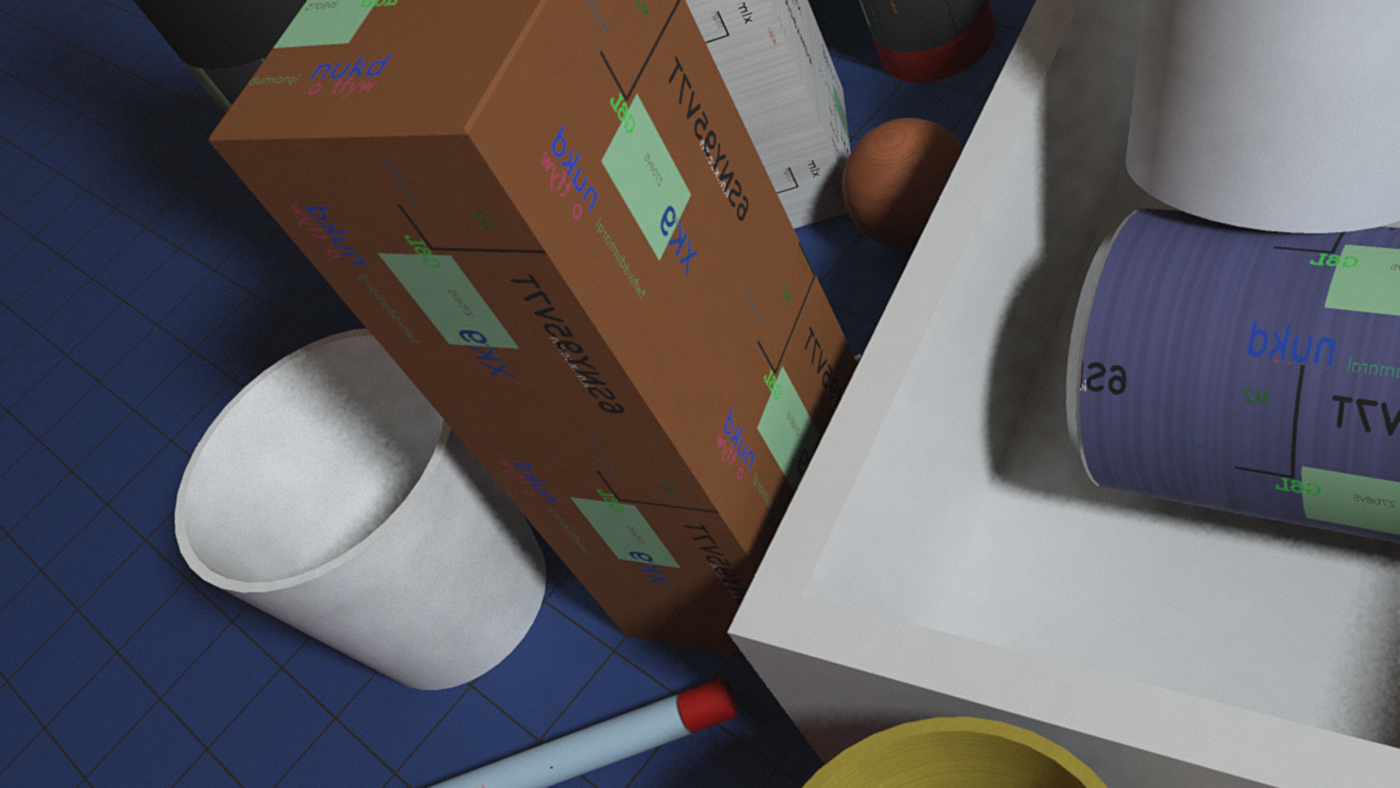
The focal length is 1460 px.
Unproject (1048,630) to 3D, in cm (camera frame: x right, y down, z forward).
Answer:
(9.2, 6.2, 38.5)

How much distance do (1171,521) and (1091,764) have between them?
109 millimetres

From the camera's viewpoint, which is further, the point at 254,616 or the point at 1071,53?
the point at 254,616

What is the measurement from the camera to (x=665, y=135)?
314 mm

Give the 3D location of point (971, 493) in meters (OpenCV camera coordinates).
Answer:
(0.076, 0.028, 0.408)

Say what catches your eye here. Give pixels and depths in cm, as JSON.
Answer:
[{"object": "box", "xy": [564, 273], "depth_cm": 28.5}]

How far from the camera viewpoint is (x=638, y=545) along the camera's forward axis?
0.379 meters

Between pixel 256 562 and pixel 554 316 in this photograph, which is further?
pixel 256 562

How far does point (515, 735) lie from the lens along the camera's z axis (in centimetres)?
43.2

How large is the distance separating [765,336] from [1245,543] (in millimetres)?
138

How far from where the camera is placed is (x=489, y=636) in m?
0.439

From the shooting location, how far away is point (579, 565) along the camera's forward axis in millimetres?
405

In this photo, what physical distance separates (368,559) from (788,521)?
11.5 cm

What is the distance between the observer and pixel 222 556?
42.0 centimetres

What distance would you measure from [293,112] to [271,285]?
1.156ft

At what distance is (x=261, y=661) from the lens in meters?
0.489

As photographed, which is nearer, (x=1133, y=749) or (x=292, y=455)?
(x=1133, y=749)

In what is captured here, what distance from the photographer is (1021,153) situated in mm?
402
